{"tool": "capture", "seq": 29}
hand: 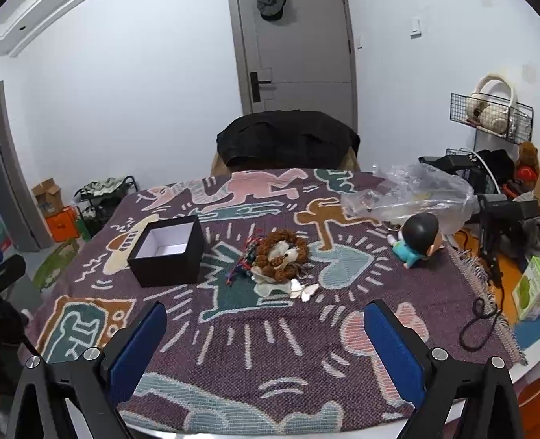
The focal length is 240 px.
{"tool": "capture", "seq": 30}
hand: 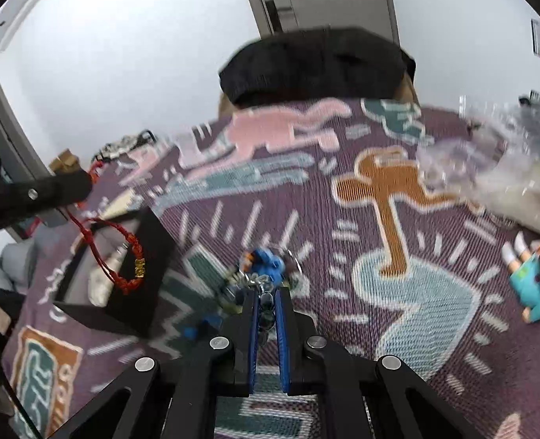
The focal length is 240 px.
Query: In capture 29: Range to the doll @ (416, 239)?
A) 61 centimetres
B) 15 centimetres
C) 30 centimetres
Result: C
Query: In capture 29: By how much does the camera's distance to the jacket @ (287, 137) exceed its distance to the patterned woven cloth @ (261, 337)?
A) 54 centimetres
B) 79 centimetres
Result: A
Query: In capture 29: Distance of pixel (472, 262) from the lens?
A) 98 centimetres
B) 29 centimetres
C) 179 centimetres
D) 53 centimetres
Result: B
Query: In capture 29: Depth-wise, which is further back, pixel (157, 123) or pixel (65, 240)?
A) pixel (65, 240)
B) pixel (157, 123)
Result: A
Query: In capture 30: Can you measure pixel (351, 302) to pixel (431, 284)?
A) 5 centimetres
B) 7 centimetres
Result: B
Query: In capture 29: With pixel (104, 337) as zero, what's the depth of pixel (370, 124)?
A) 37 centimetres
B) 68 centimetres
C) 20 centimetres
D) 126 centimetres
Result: D
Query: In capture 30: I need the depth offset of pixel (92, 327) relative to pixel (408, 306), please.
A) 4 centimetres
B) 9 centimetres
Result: A
